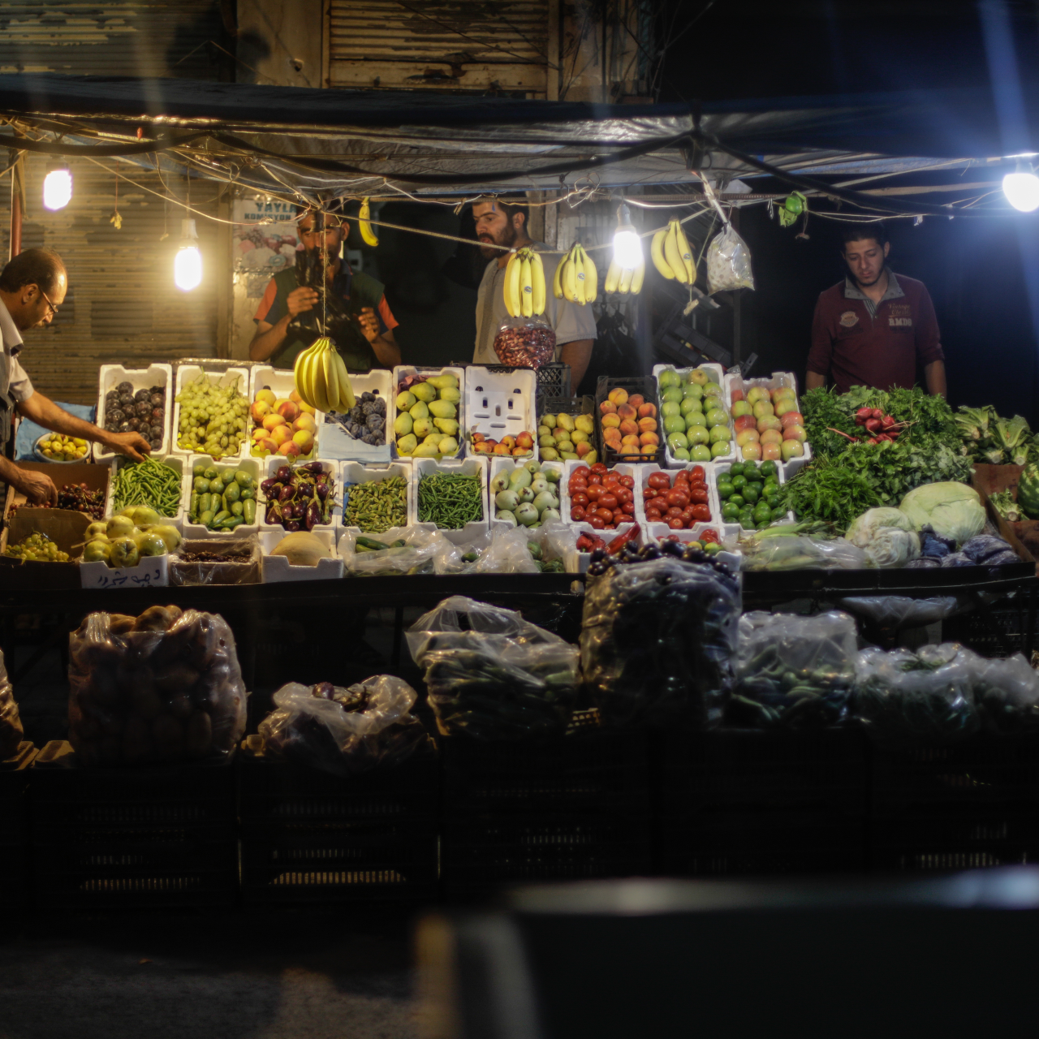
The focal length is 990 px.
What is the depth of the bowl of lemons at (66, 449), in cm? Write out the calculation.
Opposite edges: (36, 443), (88, 455)
Physical size ~ 37.3 cm
Size in pixels = sqrt((88 - 36)**2 + (455 - 443)**2) = 53 px
Depth = focal length * physical size / size in pixels = 990 * 37.3 / 53 = 696.7 cm
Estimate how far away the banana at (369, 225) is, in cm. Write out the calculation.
Opposite edges: (363, 198), (375, 247)
Physical size ~ 33.5 cm
Size in pixels = sqrt((375 - 363)**2 + (247 - 198)**2) = 50 px
Depth = focal length * physical size / size in pixels = 990 * 33.5 / 50 = 663.3 cm
